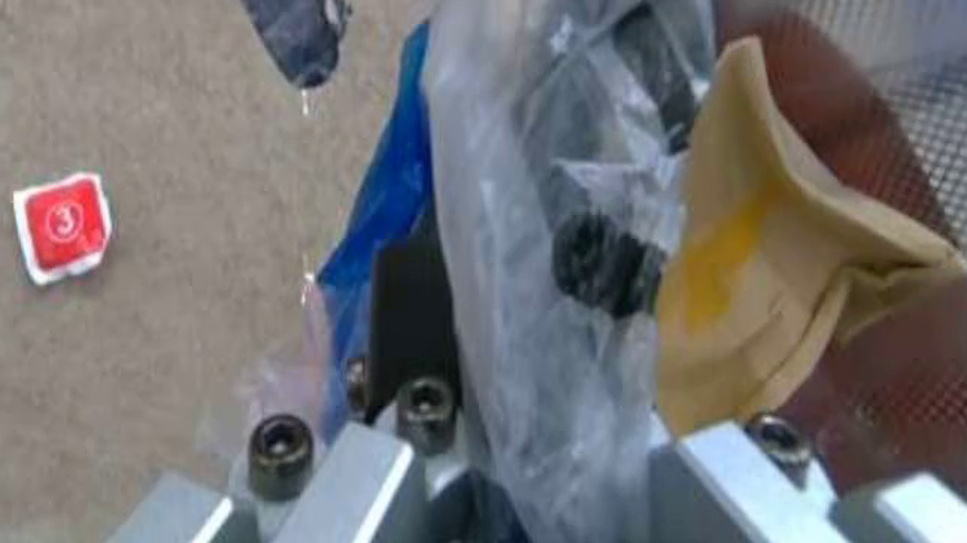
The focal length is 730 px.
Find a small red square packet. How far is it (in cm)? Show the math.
Position in the image: (63, 227)
Edges: (19, 242), (110, 215)
Apparent span = sqrt((110 - 19)^2 + (242 - 215)^2) = 95 px
Actual span: about 5.0 cm
Distance from the camera = focal length * actual span / apparent span = 730 * 5.0 / 95 = 38.4 cm
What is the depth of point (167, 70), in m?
0.46
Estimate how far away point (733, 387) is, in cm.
18.6
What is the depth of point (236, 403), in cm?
41.3
